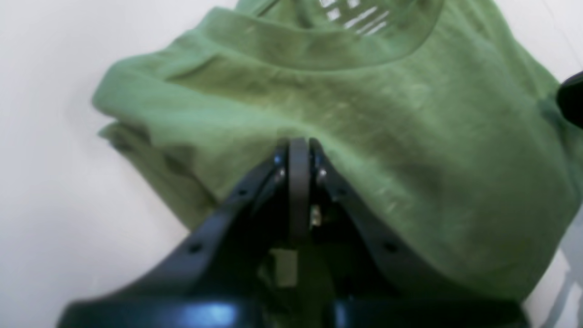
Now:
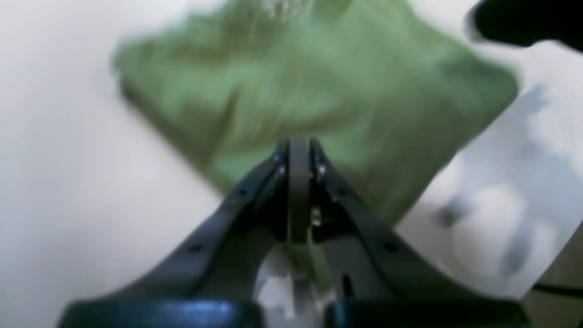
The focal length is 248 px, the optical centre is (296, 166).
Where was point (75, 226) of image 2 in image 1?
out of view
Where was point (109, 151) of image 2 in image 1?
[66, 247]
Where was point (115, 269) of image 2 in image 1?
out of view
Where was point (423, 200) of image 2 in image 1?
hidden
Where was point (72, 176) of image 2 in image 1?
[14, 284]
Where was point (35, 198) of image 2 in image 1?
out of view
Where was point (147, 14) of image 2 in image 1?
[118, 31]
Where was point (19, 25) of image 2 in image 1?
out of view
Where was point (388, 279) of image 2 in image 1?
on the gripper
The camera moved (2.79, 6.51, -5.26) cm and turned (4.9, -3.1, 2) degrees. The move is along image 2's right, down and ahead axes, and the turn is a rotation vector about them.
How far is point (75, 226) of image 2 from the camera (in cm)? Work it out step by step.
Same point in image 1: out of view, so can't triangulate
Depth ≈ 16.3 cm
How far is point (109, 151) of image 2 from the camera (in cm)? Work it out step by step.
Same point in image 1: (66, 247)
Lens distortion: small
With the camera's turn undone = (66, 247) rotated by (-4.9, 3.1, -2) degrees = (86, 274)
Disparity in y = 274 − 151 = 123 px
Pixels from centre = 274 − 166 = 108 px
Depth = (focal length × move down − pixels from centre × move ahead) ÷ disparity = (248 × 6.51 − 108 × (-5.26)) ÷ 123 = (1614.48 − (-568.08)) ÷ 123 = 2182.56 ÷ 123 = 17.7 cm
